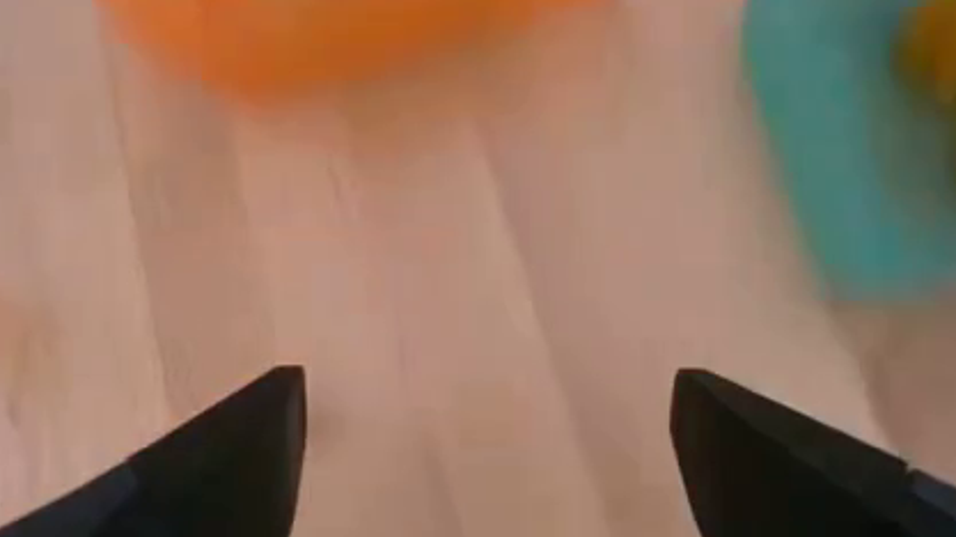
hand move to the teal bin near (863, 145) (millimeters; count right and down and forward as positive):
(145, -7, 164)
